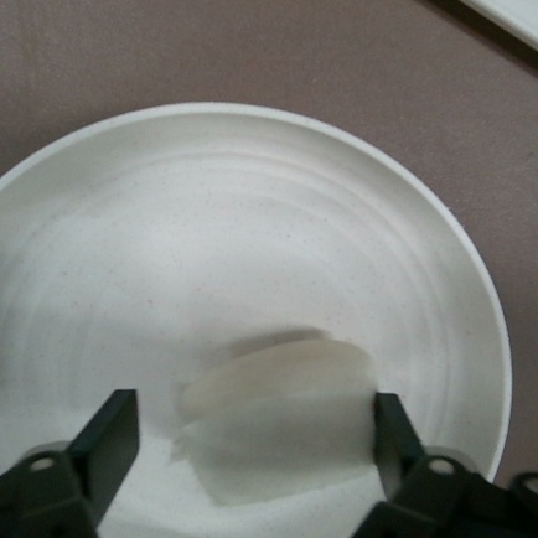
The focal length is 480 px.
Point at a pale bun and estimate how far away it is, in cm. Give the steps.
Pixel: (274, 402)
Opposite edges: (256, 348), (294, 493)
Apparent size = √((294 − 256)² + (493 − 348)²) = 150 px
Actual size ≈ 4.8 cm
Depth = focal length × actual size ÷ apparent size = 480 × 4.8 ÷ 150 = 15.4 cm
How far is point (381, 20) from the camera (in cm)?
16.4
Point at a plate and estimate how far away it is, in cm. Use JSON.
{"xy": [194, 227], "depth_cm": 16.6}
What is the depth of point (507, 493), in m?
0.102
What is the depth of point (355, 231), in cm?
16.9
